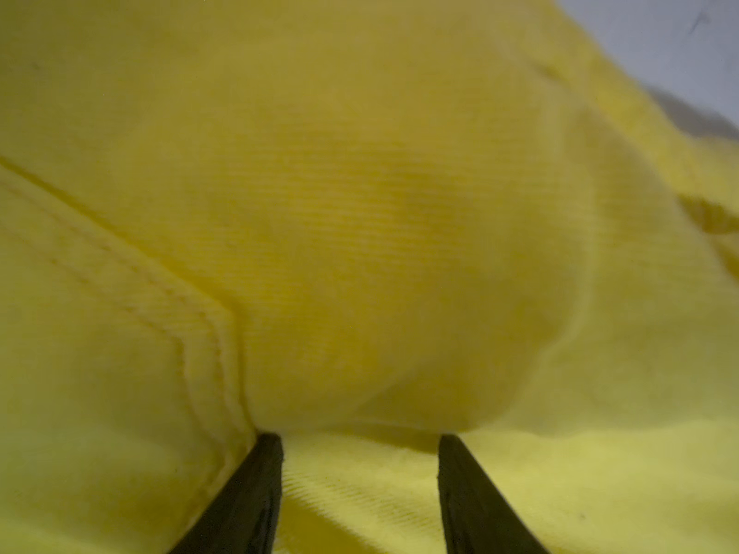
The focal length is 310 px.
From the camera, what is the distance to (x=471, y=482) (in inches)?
2.89

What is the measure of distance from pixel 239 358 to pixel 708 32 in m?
0.151

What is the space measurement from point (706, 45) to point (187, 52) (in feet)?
0.443

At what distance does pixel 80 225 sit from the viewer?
0.069m

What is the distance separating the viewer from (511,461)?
0.348 feet

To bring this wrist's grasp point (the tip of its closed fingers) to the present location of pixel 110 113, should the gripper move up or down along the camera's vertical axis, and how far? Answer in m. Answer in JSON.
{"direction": "up", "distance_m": 0.084}

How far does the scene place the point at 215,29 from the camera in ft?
0.220

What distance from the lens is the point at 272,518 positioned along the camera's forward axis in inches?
3.33

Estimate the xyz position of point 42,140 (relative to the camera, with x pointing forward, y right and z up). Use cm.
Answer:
(6.6, -7.2, 2.8)

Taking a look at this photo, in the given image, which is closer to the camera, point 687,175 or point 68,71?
point 68,71

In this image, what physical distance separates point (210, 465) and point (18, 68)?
10.0 cm

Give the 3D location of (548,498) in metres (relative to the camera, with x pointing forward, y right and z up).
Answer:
(0.111, 0.063, -0.073)

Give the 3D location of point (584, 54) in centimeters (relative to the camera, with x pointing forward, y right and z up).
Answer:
(8.3, 5.7, 5.5)

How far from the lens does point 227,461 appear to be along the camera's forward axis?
3.51 inches

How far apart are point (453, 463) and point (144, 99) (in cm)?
11.0

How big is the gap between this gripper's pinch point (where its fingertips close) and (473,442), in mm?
38

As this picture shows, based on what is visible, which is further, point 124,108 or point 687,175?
point 687,175

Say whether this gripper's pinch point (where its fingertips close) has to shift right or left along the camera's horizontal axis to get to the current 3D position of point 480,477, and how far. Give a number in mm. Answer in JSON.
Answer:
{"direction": "right", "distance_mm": 30}

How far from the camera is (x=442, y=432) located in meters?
0.096

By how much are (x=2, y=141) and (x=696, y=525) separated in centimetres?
23.5

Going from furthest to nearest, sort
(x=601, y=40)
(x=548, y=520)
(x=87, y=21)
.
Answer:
1. (x=548, y=520)
2. (x=601, y=40)
3. (x=87, y=21)

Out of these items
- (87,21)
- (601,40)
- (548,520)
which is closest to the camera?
(87,21)

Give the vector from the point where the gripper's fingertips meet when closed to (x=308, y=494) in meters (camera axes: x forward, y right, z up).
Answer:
(0.005, -0.016, -0.015)

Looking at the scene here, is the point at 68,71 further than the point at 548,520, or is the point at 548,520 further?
the point at 548,520

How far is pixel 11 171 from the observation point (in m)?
0.066

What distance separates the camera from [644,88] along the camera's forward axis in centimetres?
8.8

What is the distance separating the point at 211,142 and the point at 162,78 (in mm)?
16
